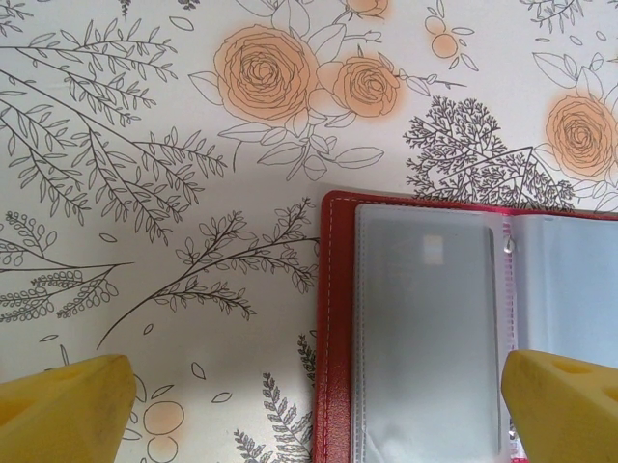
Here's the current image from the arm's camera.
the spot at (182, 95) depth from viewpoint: 13.8 centimeters
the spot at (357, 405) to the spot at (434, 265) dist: 5.9 centimeters
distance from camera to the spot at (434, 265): 14.6 centimeters
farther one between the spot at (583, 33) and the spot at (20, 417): the spot at (583, 33)
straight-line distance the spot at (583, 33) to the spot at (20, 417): 25.1 centimeters
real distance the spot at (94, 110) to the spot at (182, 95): 3.1 centimeters
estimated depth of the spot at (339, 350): 13.6 centimeters
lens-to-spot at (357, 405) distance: 13.3 centimeters
